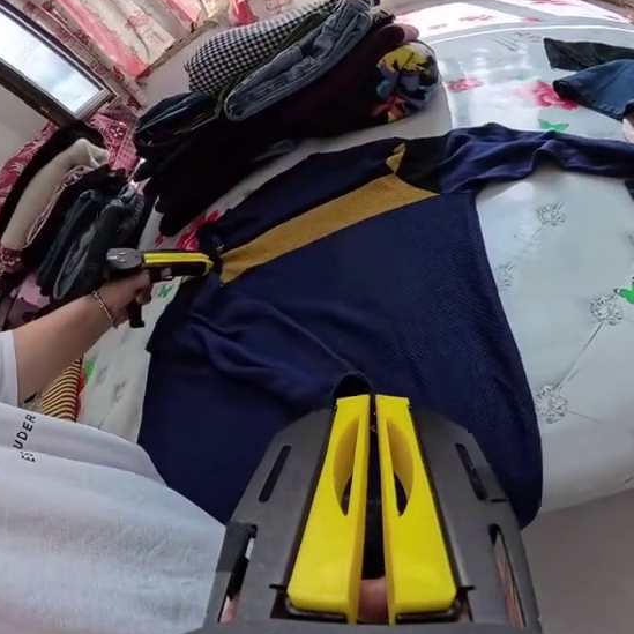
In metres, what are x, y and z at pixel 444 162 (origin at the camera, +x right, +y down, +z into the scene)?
(0.160, -0.216, 0.399)

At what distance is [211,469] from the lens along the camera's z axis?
352mm

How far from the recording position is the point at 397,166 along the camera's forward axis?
1.439 feet

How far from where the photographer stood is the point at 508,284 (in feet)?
0.957

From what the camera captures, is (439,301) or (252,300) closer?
(439,301)

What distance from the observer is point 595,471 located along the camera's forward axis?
0.177 m

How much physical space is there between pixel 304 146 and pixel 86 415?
0.748m

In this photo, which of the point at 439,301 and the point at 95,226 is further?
the point at 95,226

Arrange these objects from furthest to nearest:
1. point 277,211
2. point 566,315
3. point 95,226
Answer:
point 95,226, point 277,211, point 566,315

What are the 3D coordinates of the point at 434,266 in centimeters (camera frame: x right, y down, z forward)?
(12.5, -5.9, 33.9)

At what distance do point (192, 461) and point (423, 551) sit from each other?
39.4 centimetres

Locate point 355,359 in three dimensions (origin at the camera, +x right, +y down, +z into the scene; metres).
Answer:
(0.040, 0.044, 0.333)

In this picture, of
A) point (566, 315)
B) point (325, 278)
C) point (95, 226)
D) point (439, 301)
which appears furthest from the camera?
point (95, 226)

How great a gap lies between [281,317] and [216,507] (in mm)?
245

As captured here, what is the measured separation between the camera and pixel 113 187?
763 millimetres

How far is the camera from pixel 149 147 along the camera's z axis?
63.8 centimetres

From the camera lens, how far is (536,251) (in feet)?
0.968

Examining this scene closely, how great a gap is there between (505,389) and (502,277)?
0.401ft

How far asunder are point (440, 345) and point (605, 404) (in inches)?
6.28

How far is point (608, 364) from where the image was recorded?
20.5 centimetres

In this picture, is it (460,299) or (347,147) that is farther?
(347,147)

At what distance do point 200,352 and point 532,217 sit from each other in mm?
466

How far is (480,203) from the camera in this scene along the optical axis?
1.176ft
